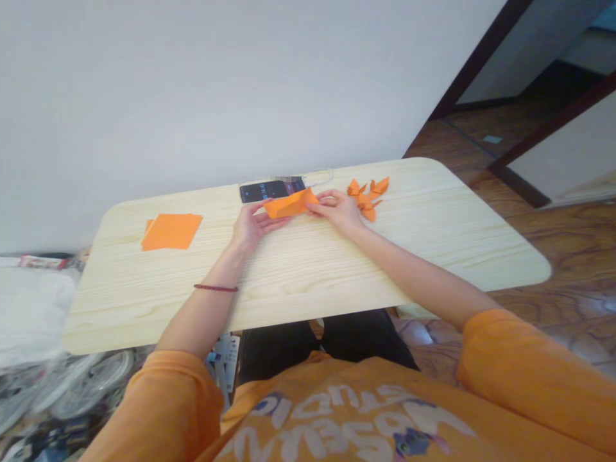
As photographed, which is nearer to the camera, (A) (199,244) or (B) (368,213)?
(A) (199,244)

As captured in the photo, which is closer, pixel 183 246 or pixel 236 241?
pixel 236 241

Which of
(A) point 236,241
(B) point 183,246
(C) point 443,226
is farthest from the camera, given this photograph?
(C) point 443,226

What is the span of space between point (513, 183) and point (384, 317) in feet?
5.257

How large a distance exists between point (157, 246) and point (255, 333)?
30.9cm

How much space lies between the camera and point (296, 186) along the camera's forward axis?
45.2 cm

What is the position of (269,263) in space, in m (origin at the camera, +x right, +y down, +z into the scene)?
(-0.068, 0.074, 0.350)

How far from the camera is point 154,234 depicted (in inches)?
15.05

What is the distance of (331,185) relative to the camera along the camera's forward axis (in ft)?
1.542

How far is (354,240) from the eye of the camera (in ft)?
1.141

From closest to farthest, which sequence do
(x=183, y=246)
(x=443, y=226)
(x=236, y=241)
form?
(x=236, y=241)
(x=183, y=246)
(x=443, y=226)

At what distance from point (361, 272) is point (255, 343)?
0.289m

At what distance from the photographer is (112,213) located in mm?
403

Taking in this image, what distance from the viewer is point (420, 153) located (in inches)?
61.68

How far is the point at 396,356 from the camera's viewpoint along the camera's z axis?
0.402m

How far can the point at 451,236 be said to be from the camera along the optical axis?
404 mm

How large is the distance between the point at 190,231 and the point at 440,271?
43.0 cm

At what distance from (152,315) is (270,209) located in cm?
29.8

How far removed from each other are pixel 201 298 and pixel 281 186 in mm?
333

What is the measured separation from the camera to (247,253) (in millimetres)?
323

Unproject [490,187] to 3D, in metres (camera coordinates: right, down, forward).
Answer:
(1.158, -0.372, 1.482)

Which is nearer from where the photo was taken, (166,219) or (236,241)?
(236,241)

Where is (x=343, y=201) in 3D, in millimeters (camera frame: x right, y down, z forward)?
(61, -69, 371)
